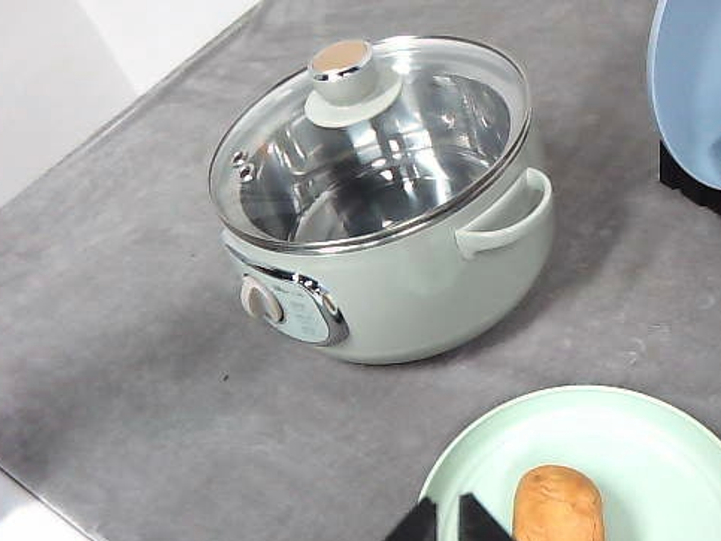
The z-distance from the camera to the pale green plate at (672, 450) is 41.8 cm.
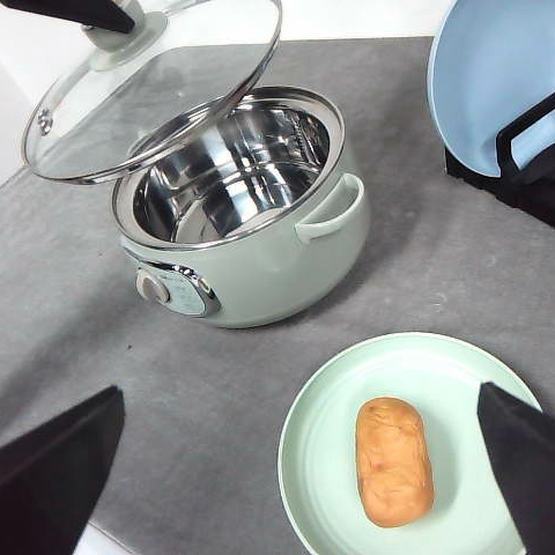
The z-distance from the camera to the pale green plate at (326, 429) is 43.2 cm.
